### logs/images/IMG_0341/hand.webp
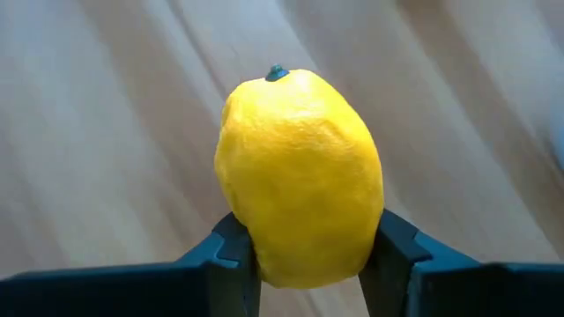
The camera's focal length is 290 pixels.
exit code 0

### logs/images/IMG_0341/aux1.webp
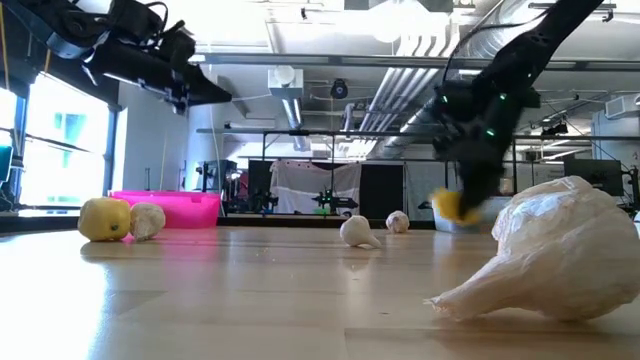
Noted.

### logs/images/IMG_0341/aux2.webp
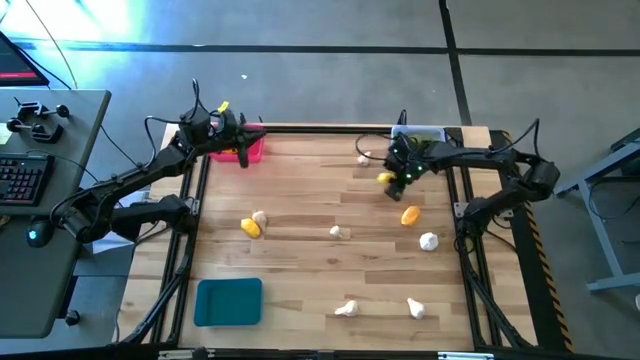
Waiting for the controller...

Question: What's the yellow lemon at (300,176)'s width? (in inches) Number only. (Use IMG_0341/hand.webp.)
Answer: 1.6

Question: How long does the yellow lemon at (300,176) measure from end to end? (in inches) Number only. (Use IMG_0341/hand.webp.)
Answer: 2.4

